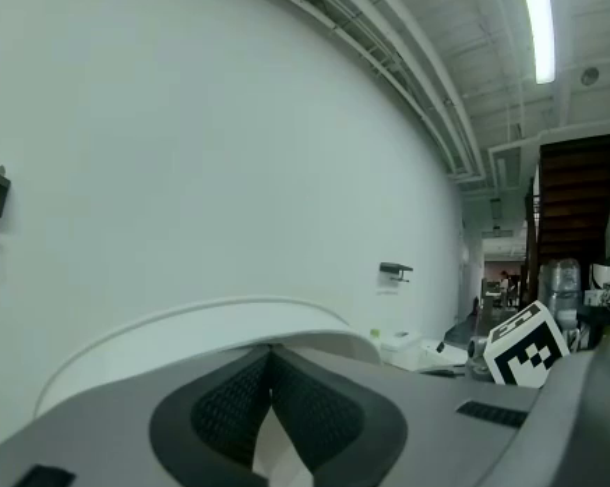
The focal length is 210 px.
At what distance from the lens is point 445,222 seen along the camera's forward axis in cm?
238.2

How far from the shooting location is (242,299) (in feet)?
2.064

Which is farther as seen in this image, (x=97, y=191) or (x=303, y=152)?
(x=303, y=152)

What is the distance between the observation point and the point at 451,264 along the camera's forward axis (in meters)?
2.549

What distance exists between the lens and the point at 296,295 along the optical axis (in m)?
0.786

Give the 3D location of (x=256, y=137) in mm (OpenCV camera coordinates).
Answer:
(-164, -380, 691)

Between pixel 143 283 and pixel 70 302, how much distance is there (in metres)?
0.194

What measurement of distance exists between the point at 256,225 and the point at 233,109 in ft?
1.375

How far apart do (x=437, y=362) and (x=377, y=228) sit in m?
1.050

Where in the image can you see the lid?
[187, 331]

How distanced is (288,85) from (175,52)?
1.607 feet

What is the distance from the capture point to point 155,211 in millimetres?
466

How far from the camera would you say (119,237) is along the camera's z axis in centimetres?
40.1

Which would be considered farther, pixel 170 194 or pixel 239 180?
pixel 239 180

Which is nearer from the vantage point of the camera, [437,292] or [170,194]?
[170,194]

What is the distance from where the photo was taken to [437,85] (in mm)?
1486

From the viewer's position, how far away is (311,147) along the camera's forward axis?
881 millimetres

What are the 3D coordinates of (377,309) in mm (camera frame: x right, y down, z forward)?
(425, 375, 1198)
